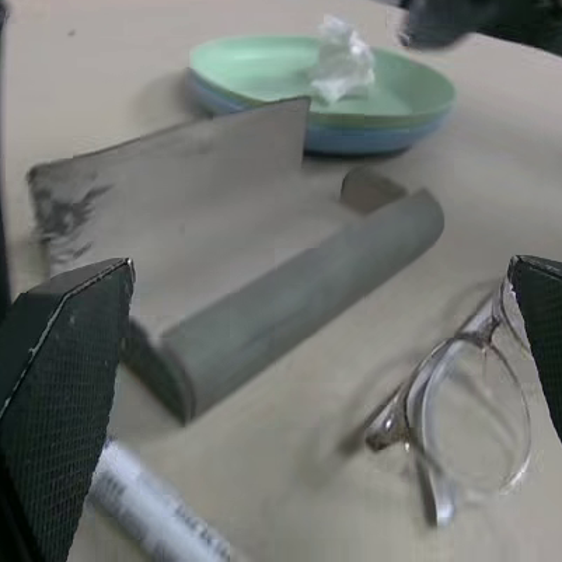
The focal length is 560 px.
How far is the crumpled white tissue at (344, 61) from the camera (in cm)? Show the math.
True size ~ 5.1 cm
Endpoints: (335, 102), (352, 29)
Size in the image = sqrt((352 - 335)**2 + (102 - 29)**2) = 75 px
Depth = focal length * true size / size in the image = 560 * 5.1 / 75 = 38.1 cm
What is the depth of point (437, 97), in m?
0.388
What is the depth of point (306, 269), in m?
0.198
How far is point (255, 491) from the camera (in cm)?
15.3
